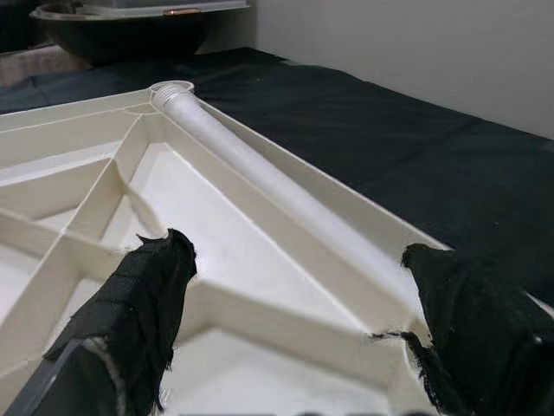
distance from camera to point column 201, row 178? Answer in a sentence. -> The estimated depth of point column 201, row 178 from the camera is 0.323 meters.
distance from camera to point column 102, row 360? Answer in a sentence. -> The estimated depth of point column 102, row 360 from the camera is 0.061 meters.
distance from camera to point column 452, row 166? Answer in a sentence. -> The estimated depth of point column 452, row 166 from the camera is 0.362 meters.
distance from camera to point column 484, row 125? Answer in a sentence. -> The estimated depth of point column 484, row 125 from the camera is 0.462 meters.
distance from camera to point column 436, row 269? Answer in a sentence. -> The estimated depth of point column 436, row 269 from the camera is 0.088 meters.
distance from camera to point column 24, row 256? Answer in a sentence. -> The estimated depth of point column 24, row 256 from the camera is 0.240 meters.
